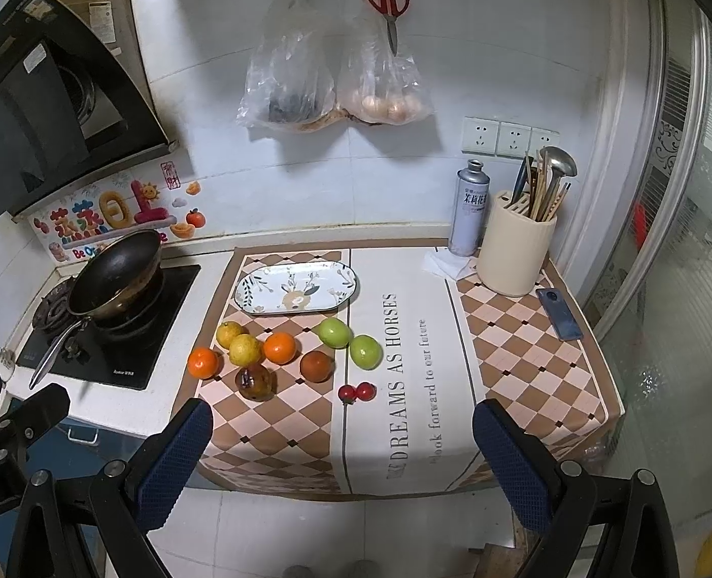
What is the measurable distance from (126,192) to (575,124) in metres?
1.21

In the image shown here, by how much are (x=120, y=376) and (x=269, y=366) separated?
0.36 meters

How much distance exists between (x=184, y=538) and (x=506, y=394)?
1.28 metres

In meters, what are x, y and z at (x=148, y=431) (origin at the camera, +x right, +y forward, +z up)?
(-0.386, 0.447, -0.260)

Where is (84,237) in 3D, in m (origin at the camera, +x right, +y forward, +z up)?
(-0.927, 0.768, 0.202)

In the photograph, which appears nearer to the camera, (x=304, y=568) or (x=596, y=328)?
(x=596, y=328)

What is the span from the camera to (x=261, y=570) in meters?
0.75

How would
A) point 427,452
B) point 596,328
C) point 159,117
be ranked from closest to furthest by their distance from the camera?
point 427,452
point 159,117
point 596,328

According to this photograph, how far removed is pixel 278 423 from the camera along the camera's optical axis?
469mm

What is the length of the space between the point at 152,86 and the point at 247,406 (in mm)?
731

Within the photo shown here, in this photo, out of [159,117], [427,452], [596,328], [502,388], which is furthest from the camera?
[596,328]

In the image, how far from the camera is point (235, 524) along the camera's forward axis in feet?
2.90

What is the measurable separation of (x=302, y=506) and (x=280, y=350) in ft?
2.69

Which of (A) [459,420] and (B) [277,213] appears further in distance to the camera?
(B) [277,213]

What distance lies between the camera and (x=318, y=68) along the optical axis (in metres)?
0.47

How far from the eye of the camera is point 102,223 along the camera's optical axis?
74.5 cm

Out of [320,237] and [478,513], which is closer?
[320,237]

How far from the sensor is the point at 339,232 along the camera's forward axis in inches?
31.89

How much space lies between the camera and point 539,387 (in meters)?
0.48

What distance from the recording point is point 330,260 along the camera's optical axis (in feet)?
2.53

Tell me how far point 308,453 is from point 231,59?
30.08 inches

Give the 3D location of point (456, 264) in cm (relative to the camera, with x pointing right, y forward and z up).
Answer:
(24.0, 72.5, 6.1)

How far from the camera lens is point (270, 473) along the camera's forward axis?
1.608ft
